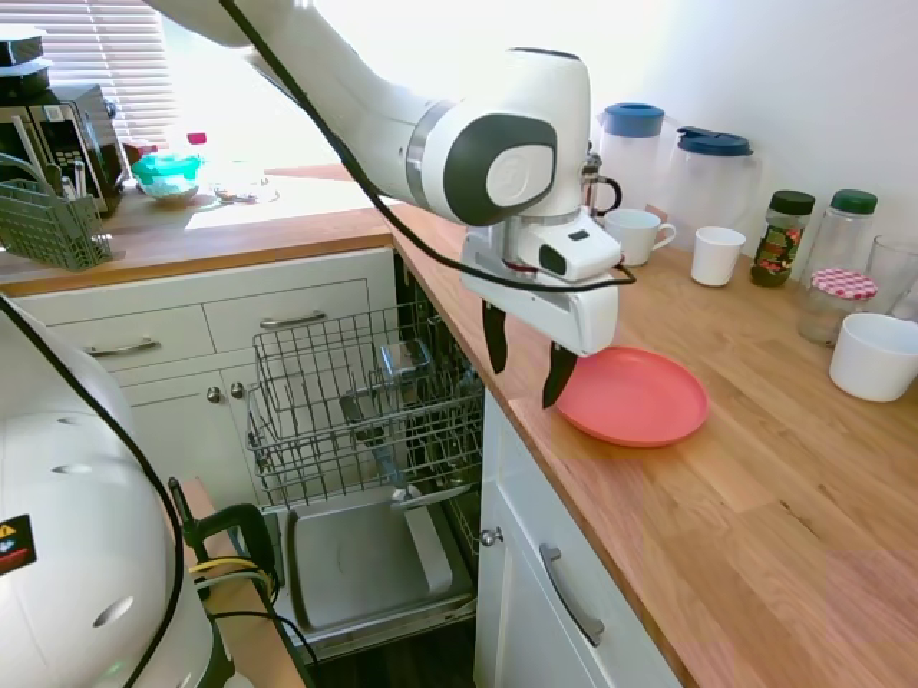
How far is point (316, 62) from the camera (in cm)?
40.1
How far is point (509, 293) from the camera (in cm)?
58.6
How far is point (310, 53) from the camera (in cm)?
39.3
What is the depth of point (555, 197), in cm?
49.1
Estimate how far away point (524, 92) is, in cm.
42.8
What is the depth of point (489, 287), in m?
0.611
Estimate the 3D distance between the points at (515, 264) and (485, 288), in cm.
7.9
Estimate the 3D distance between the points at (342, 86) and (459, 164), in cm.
11.5
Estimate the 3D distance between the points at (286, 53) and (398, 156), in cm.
11.3
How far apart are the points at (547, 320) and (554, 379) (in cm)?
7.1
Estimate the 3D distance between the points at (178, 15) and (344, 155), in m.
0.212
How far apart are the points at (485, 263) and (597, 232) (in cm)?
13.6
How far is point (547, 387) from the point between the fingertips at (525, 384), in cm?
5.2
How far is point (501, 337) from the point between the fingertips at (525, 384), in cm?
6.2
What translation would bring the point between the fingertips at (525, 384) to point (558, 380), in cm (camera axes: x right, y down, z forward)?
2.8, -0.9, -6.1
